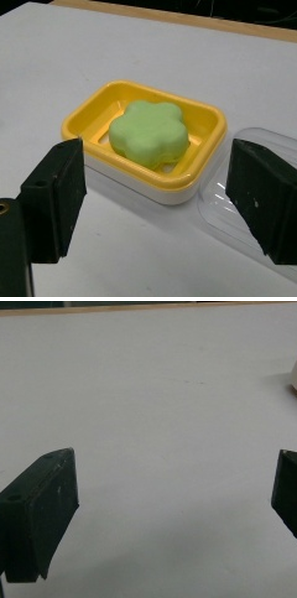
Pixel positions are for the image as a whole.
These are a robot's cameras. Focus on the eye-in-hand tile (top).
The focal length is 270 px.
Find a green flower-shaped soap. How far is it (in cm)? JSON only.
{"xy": [150, 131], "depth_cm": 20.8}
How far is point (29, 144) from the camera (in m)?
0.283
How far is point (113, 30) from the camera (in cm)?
44.0
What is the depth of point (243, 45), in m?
0.362
